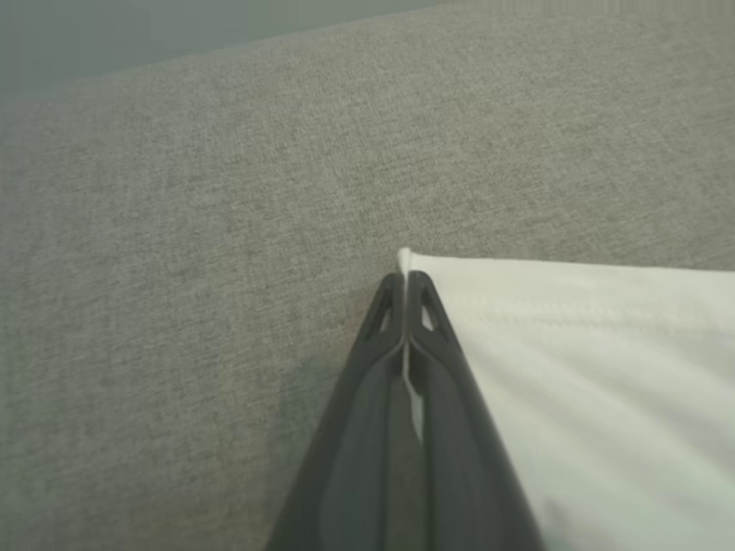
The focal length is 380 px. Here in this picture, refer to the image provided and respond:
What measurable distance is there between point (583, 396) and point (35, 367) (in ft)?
0.499

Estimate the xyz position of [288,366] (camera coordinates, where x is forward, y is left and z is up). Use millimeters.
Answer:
(104, 21, -25)

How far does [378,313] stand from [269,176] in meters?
0.066

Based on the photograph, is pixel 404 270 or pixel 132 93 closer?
pixel 404 270

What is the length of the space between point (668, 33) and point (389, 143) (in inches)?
5.77

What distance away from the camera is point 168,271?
0.380ft

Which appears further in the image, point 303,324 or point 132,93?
point 132,93

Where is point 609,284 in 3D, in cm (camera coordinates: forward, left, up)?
(10.9, -7.5, -0.3)

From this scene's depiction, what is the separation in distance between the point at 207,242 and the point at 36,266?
54 millimetres

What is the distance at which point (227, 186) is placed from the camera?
4.96 inches

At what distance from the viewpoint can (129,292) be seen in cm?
11.4

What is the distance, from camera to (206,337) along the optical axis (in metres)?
0.108

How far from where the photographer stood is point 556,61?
14.5 centimetres

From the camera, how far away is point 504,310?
105 millimetres

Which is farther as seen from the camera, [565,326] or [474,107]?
[474,107]

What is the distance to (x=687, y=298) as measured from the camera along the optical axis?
0.105 metres

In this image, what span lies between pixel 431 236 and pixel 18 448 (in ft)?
0.418

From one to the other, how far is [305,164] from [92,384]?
0.295 feet

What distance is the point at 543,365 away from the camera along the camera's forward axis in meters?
0.100

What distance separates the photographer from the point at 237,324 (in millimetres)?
109

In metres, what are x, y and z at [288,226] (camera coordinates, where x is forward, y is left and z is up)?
(0.119, 0.025, 0.016)
